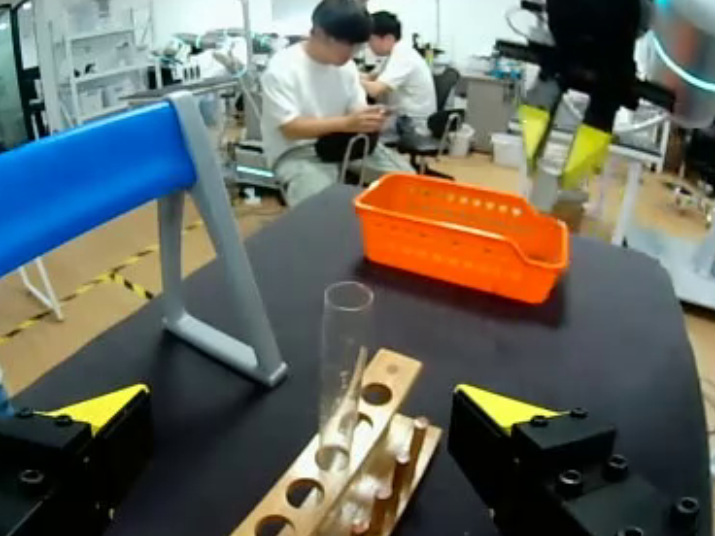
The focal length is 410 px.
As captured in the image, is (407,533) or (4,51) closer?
(407,533)

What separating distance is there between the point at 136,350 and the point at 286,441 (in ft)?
0.690

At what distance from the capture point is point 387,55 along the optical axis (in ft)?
7.838

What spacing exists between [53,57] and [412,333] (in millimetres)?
4920

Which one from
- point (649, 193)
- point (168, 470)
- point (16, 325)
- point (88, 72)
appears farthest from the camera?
point (88, 72)

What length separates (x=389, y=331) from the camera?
46.7 centimetres

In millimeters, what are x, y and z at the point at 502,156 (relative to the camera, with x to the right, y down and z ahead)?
(1284, -942, 3358)

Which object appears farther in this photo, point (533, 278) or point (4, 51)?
point (4, 51)

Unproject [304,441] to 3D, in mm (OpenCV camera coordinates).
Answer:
(-42, 152, 335)

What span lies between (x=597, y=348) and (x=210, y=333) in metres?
0.454

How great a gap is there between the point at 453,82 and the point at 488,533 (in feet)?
8.692

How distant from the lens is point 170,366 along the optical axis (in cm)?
40.0

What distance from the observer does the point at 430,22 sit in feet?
15.061

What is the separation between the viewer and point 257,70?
278.7cm

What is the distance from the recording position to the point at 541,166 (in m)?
0.216

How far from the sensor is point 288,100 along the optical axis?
1.385m

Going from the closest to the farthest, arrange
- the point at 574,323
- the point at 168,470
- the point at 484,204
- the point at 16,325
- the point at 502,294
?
the point at 168,470, the point at 574,323, the point at 502,294, the point at 484,204, the point at 16,325

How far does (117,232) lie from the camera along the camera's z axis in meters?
2.330

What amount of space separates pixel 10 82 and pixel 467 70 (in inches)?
226.97

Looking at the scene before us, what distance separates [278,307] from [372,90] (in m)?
2.110

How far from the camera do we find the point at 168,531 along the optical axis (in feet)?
0.804

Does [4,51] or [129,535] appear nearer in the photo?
[129,535]

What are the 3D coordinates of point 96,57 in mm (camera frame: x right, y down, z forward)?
(-2916, -2408, 3553)
